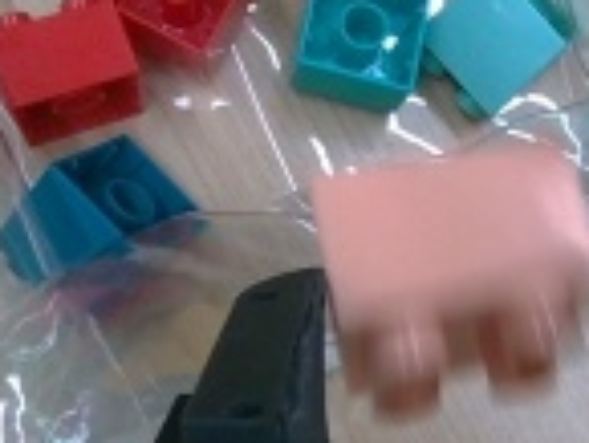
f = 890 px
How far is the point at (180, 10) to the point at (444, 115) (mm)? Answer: My estimate is 80 millimeters.
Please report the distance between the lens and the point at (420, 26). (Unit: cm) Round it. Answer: 24 centimeters.
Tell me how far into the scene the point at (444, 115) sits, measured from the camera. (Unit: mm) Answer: It's roughly 257 millimeters from the lens.
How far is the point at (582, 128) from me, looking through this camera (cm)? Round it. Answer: The camera is 26 centimeters from the point at (582, 128).
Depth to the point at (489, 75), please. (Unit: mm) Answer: About 243 millimeters from the camera.
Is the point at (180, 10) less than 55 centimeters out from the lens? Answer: yes
